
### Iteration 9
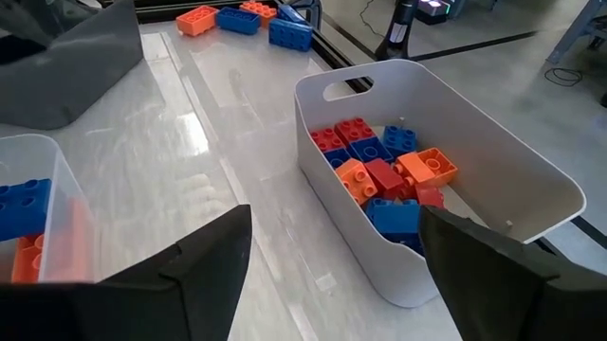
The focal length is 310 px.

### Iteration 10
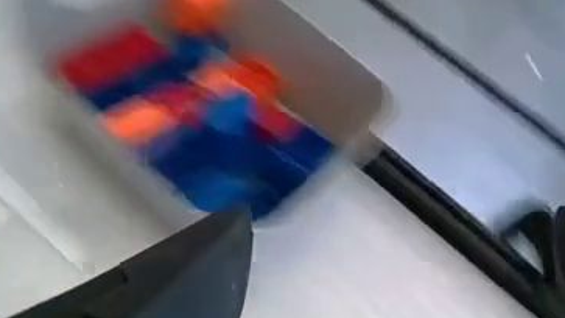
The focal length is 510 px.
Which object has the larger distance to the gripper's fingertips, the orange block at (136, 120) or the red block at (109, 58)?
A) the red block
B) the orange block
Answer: A) the red block
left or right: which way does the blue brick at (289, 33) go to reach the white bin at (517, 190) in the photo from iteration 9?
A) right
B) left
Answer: A) right
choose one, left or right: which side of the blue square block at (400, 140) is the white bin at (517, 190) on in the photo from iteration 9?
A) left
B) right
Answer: B) right
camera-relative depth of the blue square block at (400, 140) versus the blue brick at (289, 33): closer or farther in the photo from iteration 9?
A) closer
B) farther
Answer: A) closer
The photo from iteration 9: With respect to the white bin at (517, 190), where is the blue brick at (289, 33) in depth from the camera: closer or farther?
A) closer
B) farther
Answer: B) farther
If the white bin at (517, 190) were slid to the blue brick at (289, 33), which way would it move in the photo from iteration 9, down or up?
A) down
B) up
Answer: B) up
